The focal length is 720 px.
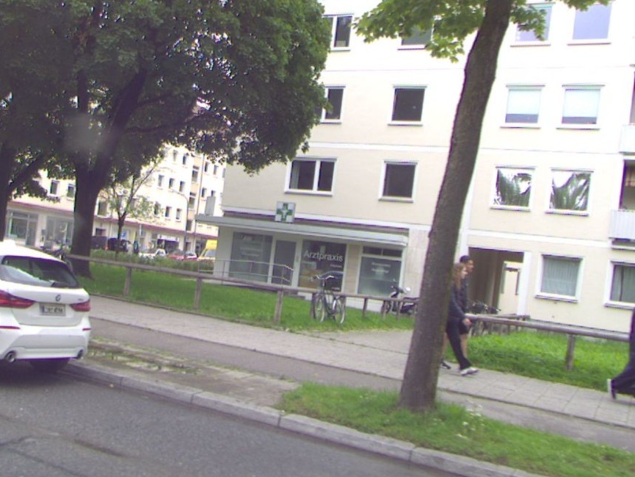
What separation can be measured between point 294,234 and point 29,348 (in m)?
24.0

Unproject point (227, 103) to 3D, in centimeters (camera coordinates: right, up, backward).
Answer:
(-196, 279, -1551)

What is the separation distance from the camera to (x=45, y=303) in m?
7.32

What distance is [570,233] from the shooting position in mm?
27221

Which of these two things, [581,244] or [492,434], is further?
[581,244]

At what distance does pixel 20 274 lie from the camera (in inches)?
283

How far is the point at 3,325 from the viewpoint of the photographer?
677cm

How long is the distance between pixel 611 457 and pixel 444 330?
200 centimetres

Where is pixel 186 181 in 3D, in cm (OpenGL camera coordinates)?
(-1363, 570, -7423)

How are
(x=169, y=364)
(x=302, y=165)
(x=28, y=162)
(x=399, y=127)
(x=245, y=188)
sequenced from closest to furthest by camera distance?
(x=169, y=364) < (x=28, y=162) < (x=399, y=127) < (x=245, y=188) < (x=302, y=165)

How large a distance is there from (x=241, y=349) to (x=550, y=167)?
63.2 ft

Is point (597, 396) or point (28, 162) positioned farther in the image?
point (28, 162)

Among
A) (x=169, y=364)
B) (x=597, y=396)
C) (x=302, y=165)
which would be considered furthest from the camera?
(x=302, y=165)

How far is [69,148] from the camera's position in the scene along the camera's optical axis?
17.5 m

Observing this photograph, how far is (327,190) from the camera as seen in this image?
30664 millimetres

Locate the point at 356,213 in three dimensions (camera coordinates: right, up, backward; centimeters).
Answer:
(147, 97, -3006)

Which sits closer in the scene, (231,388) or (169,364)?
(231,388)

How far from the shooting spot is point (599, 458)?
24.8 feet

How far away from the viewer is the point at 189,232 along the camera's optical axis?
74.6 meters

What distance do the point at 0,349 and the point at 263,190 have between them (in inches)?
986

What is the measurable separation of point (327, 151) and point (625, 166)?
35.6ft

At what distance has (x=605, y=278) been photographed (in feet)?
87.7

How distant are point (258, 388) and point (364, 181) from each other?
71.9ft
